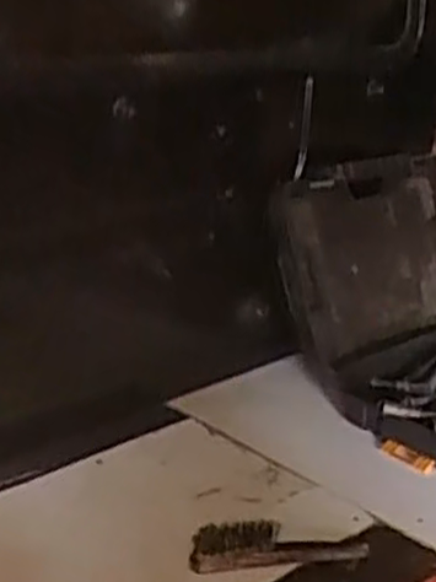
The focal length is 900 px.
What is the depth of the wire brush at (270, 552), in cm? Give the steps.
Opposite edges: (189, 560), (368, 544)
Real size parallel to the image plane: about 21.3 cm
Apparent size = sqrt((368 - 189)^2 + (560 - 544)^2) = 180 px
Depth = focal length * real size / apparent size = 900 * 21.3 / 180 = 106.5 cm
